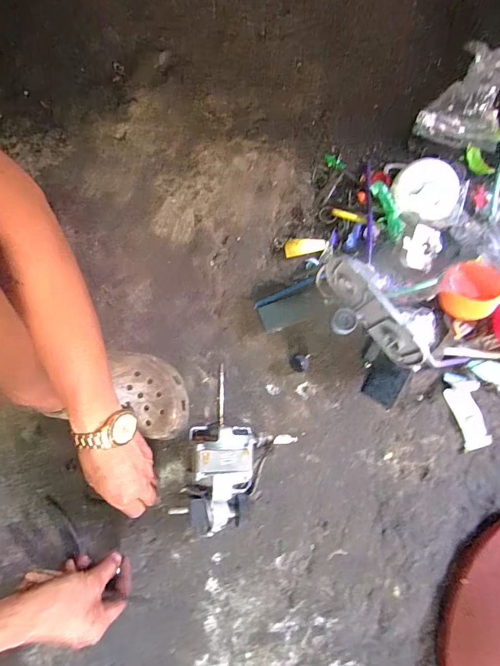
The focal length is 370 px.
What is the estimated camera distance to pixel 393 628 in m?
0.474

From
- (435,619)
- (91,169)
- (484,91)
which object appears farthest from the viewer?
(91,169)

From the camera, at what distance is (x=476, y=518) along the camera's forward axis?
1.630 feet

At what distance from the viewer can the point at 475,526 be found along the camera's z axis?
494 millimetres

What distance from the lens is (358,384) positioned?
0.549 metres

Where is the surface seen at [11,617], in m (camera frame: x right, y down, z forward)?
(-0.228, 0.272, 0.357)

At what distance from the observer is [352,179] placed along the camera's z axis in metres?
0.607

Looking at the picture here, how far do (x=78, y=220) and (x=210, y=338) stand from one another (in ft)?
0.976

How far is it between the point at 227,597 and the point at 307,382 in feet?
1.004

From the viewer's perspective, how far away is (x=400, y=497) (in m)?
0.514

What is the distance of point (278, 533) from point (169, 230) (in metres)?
0.487

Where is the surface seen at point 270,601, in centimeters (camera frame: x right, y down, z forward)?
(2.7, 35.3, 49.0)

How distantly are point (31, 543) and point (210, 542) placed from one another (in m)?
0.241

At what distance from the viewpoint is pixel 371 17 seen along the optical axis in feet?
2.179

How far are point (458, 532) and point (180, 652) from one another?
15.50 inches

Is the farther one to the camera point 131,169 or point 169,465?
point 131,169

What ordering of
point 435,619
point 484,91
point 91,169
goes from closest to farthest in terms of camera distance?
1. point 435,619
2. point 484,91
3. point 91,169

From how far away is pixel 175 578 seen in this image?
49.9 cm

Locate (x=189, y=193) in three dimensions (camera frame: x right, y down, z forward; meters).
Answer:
(-0.102, -0.236, 0.629)

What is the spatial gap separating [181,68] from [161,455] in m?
0.678

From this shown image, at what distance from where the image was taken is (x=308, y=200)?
24.07 inches

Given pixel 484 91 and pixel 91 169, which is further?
pixel 91 169

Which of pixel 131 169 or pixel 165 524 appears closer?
pixel 165 524
